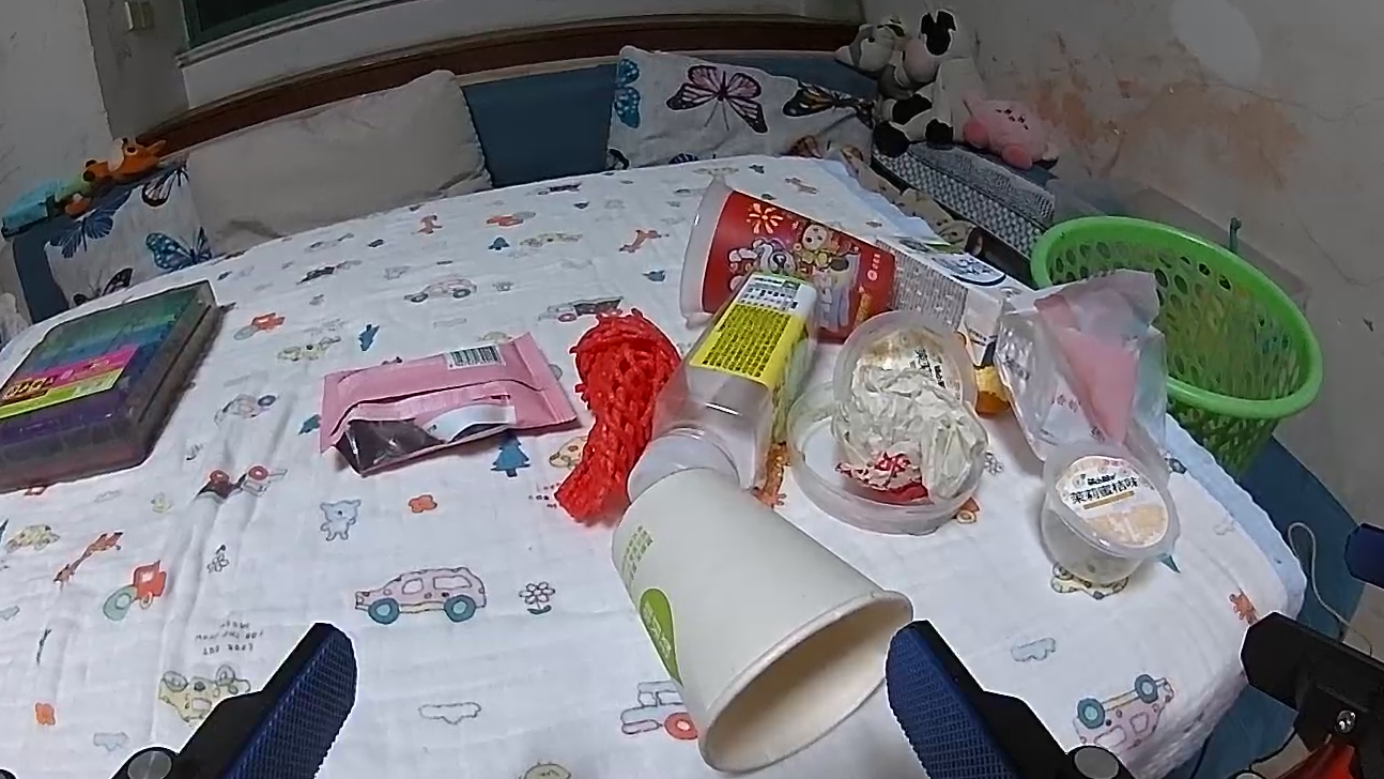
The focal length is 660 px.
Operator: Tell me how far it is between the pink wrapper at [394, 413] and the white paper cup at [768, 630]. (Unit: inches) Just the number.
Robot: 8.5
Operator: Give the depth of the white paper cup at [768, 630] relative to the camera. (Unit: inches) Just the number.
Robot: 6.2
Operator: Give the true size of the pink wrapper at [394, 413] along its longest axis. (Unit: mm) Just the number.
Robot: 126
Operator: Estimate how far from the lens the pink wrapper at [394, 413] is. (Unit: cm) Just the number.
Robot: 30.6
